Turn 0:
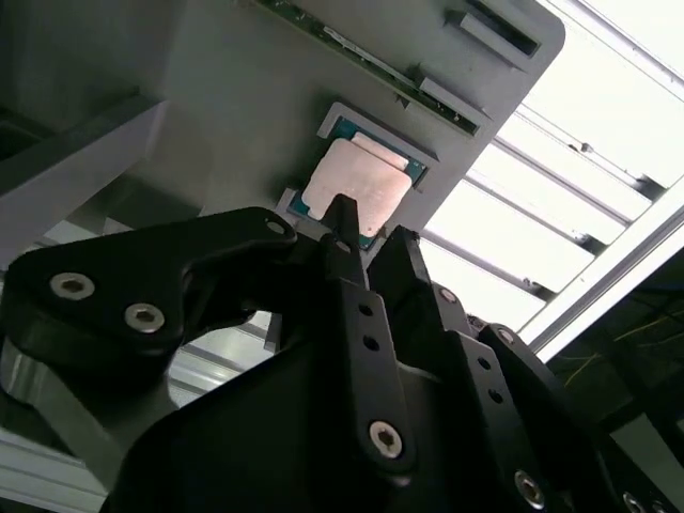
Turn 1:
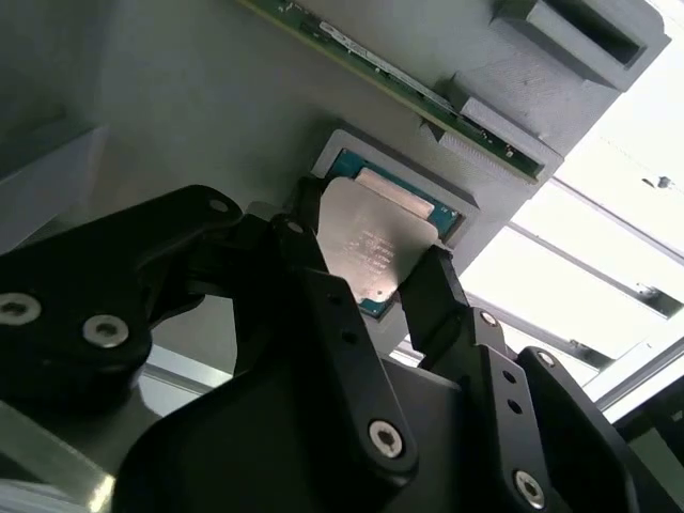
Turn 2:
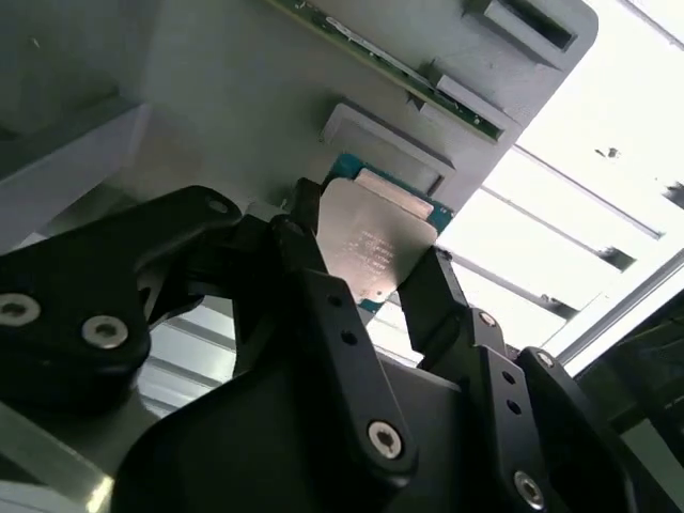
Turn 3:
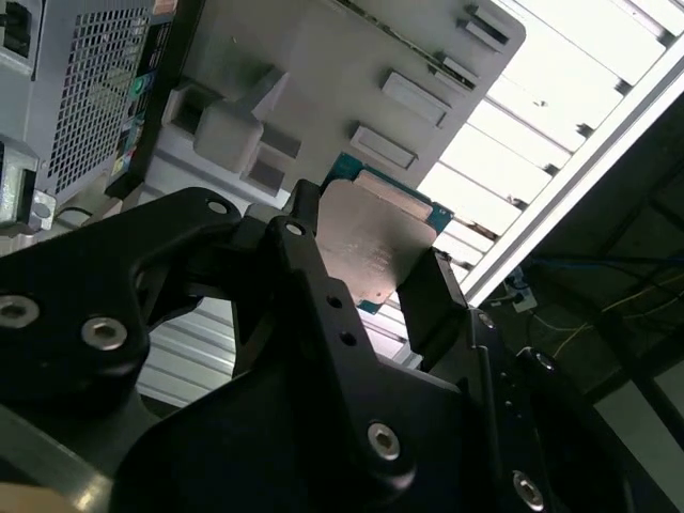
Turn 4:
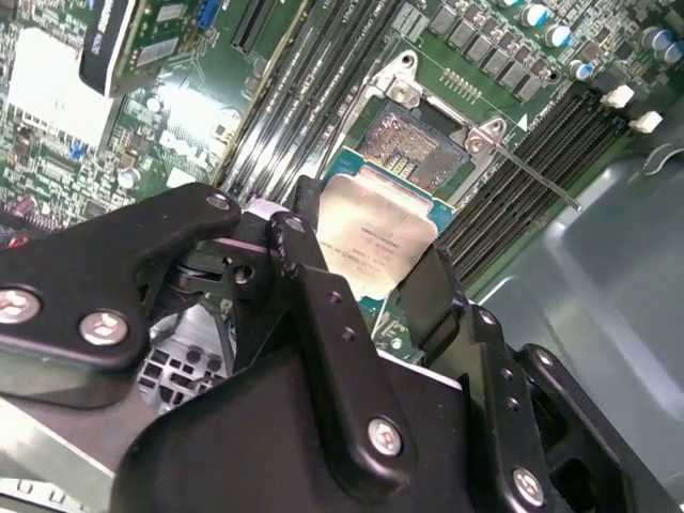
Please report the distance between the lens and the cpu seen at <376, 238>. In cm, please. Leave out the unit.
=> 14.6
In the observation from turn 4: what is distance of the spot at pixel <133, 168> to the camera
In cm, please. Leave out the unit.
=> 22.7
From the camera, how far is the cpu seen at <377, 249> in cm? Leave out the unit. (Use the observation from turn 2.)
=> 14.8
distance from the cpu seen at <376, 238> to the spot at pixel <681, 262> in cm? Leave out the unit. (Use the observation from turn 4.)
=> 12.5
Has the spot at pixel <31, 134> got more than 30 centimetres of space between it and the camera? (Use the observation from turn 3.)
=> No
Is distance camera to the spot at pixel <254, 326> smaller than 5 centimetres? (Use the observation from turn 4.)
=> No
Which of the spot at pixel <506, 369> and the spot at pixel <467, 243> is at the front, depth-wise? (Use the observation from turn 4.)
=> spot at pixel <506, 369>
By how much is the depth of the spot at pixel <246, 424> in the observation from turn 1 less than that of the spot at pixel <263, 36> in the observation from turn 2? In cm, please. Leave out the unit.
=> 9.9
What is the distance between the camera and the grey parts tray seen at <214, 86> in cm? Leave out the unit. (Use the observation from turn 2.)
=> 17.1
